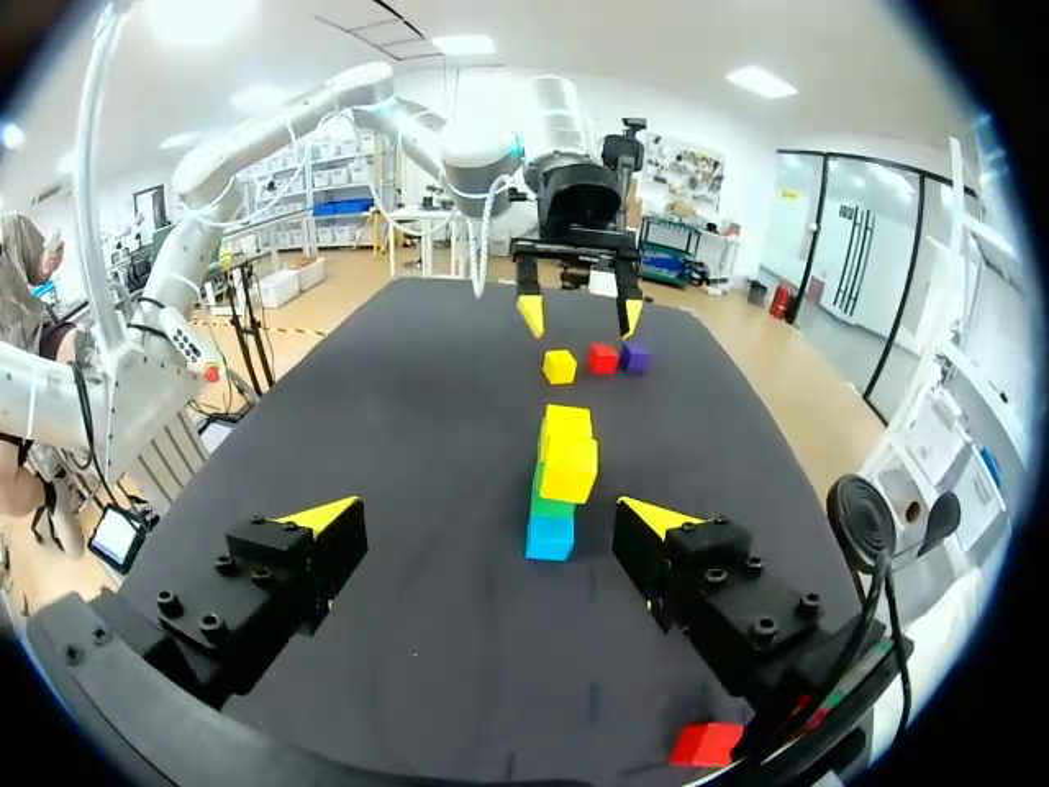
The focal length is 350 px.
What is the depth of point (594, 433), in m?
0.352
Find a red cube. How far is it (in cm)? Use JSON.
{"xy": [602, 359], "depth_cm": 44.1}
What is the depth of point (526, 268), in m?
0.332
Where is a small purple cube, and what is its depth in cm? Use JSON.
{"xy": [635, 353], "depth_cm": 45.0}
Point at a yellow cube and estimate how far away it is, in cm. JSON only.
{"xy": [569, 468], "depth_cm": 19.4}
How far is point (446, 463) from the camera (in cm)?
30.6
